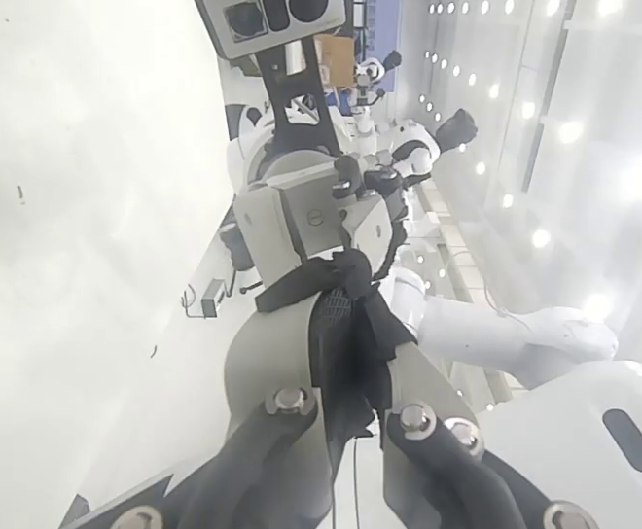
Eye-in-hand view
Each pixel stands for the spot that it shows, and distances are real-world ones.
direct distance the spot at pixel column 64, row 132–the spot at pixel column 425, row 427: 366 millimetres
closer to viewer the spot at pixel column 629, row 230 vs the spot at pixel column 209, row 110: the spot at pixel column 209, row 110
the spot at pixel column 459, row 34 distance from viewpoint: 6345 millimetres
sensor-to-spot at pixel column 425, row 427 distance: 83 millimetres
